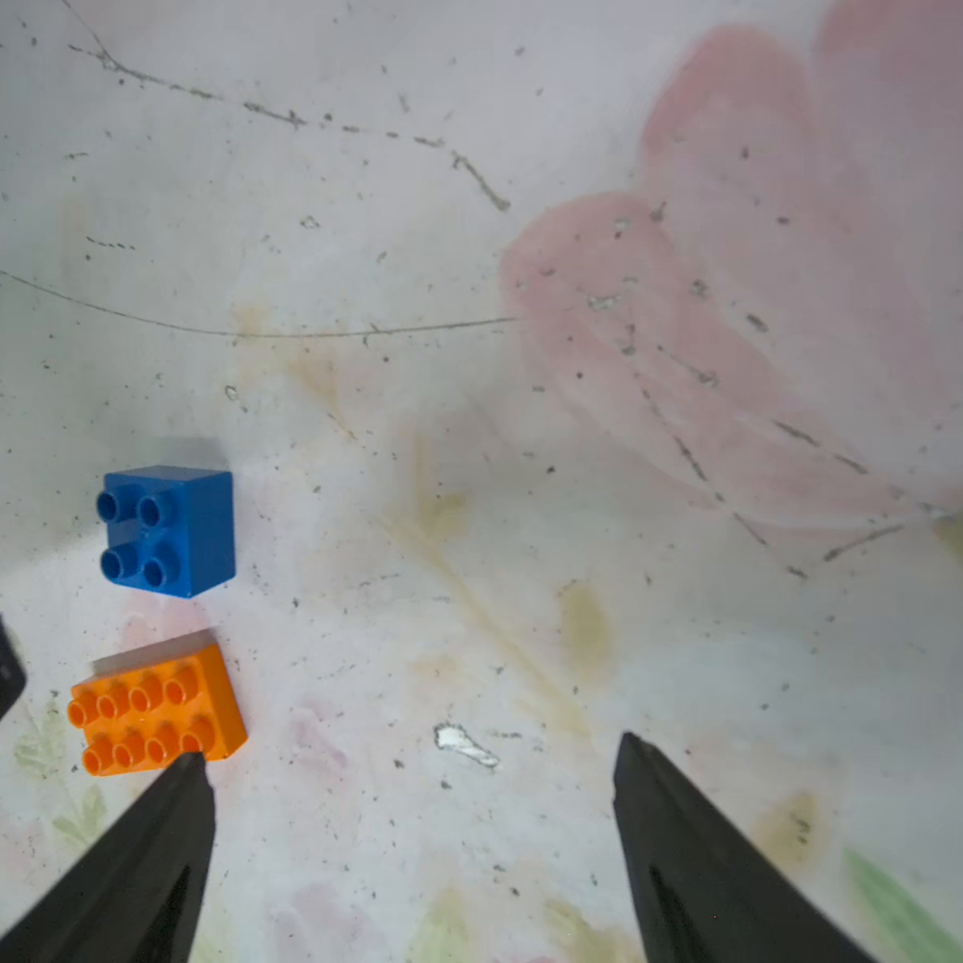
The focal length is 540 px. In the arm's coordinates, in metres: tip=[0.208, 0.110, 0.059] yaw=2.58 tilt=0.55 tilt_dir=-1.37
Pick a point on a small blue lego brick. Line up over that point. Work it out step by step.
Small blue lego brick: pixel (168, 509)
Going straight down, the gripper lands at: (487, 665)
Gap right in the image ≈ -0.084 m
Gap up in the image ≈ 0.036 m
Image right, in the arm's axes = (cos(yaw), sin(yaw)) = (cos(2.58), sin(2.58)) = (-0.846, 0.533)
Image up, in the arm's axes = (-sin(yaw), cos(yaw)) = (-0.533, -0.846)
Move = gap right × image right + gap up × image up = -0.084 × (-0.846, 0.533) + 0.036 × (-0.533, -0.846) = (0.052, -0.075) m
New position = tip + move = (0.208, 0.110) + (0.052, -0.075) = (0.260, 0.035) m
Distance to move = √(0.052² + (-0.075)²) = 0.091 m
Lined up to begin with (within 0.02 m)? 0.091 ≥ 0.02, so no
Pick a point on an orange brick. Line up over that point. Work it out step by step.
Orange brick: pixel (152, 713)
Going straight down, the gripper lands at: (487, 665)
Gap right in the image ≈ -0.109 m
Gap up in the image ≈ -0.030 m
Image right, in the arm's axes = (cos(yaw), sin(yaw)) = (cos(2.58), sin(2.58)) = (-0.846, 0.533)
Image up, in the arm's axes = (-sin(yaw), cos(yaw)) = (-0.533, -0.846)
Move = gap right × image right + gap up × image up = -0.109 × (-0.846, 0.533) + (-0.030) × (-0.533, -0.846) = (0.108, -0.033) m
New position = tip + move = (0.208, 0.110) + (0.108, -0.033) = (0.316, 0.077) m
Distance to move = √(0.108² + (-0.033)²) = 0.113 m
Lined up to begin with (within 0.02 m)? 0.113 ≥ 0.02, so no
